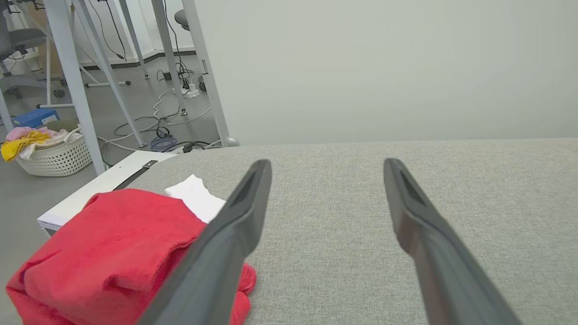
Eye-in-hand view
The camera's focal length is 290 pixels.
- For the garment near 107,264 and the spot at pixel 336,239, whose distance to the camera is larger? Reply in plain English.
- the spot at pixel 336,239
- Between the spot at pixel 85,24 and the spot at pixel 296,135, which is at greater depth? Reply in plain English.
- That would be the spot at pixel 85,24.
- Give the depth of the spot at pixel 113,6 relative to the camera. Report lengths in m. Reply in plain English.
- Around 2.278 m.
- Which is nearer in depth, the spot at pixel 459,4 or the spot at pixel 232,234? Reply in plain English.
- It's the spot at pixel 232,234.
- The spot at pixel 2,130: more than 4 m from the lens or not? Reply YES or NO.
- NO.
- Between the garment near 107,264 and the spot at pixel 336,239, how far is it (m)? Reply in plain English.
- approx 0.193 m
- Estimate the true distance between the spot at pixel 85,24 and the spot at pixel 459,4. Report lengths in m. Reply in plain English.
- About 1.313 m.
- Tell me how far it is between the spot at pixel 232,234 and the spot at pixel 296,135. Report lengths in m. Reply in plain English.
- The distance is about 0.682 m.
